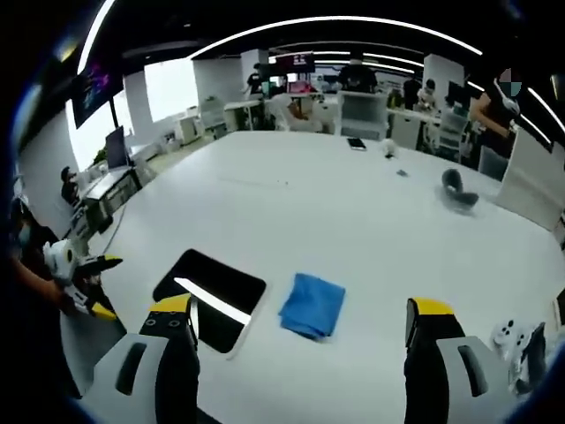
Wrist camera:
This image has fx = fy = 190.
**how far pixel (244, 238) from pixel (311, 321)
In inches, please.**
~9.7in

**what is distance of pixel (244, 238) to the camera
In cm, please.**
~41.9cm

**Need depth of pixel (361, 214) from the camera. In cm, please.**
~46.3cm

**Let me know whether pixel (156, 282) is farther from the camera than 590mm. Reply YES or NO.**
NO

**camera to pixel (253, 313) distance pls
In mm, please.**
~279mm

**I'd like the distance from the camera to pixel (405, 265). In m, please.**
~0.331m

